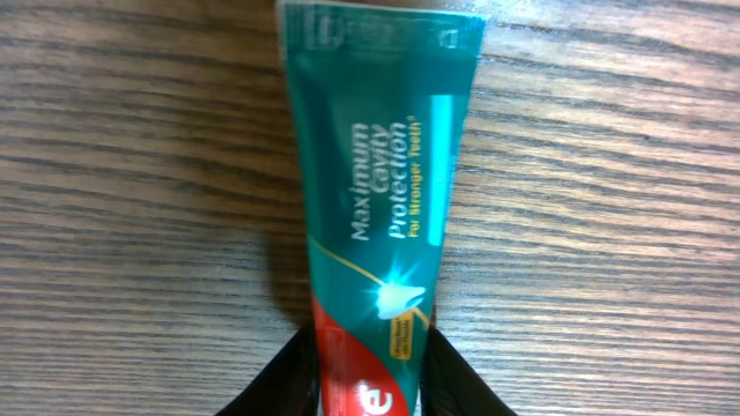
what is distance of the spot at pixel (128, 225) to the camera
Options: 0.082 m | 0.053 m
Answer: 0.082 m
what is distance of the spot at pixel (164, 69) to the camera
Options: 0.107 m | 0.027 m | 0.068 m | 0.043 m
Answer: 0.068 m
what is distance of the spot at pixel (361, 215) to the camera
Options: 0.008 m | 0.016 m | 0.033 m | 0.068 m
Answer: 0.068 m
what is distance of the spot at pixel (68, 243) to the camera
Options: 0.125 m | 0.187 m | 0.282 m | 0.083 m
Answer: 0.083 m
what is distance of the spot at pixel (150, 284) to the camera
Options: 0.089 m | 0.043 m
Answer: 0.089 m
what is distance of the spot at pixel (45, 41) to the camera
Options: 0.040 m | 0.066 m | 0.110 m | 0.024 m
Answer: 0.066 m
